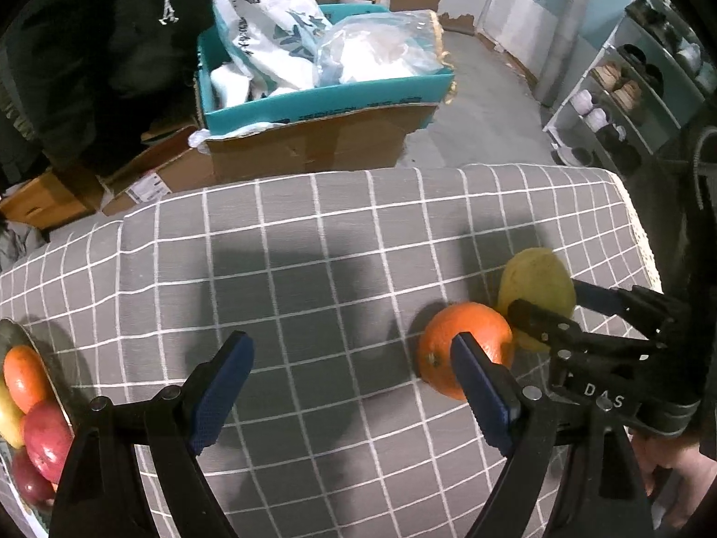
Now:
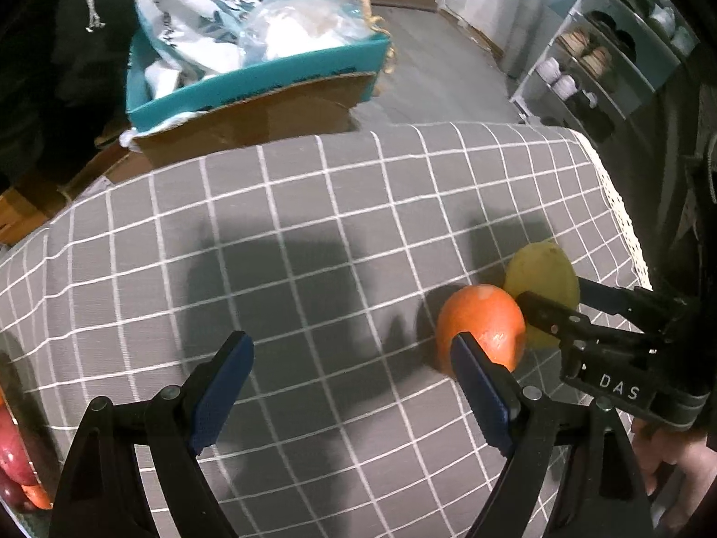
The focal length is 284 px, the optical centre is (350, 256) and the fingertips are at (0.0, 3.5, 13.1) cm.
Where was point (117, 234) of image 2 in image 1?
[213, 238]
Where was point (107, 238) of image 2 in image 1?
[201, 240]
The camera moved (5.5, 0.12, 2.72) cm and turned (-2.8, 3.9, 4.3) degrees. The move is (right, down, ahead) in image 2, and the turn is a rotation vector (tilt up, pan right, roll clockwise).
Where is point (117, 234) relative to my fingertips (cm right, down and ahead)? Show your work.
In image 1: (213, 238)
Lens distortion: too large to triangulate
Depth: about 14.8 cm
Right of the camera: about -16.3 cm
Down from the camera: about -1.5 cm
Offset = (right, down, depth) - fingertips = (-16.3, -1.5, 14.8) - (0.0, 3.5, 13.1) = (-16.3, -5.0, 1.7) cm
Would closing now pinch that exact spot? no
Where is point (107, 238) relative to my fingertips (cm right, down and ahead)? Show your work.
In image 1: (201, 240)
Lens distortion: too large to triangulate
Depth: about 14.4 cm
Right of the camera: about -17.1 cm
Down from the camera: about -1.2 cm
Offset = (right, down, depth) - fingertips = (-17.1, -1.2, 14.4) - (0.0, 3.5, 13.1) = (-17.1, -4.7, 1.3) cm
Would closing now pinch that exact spot? no
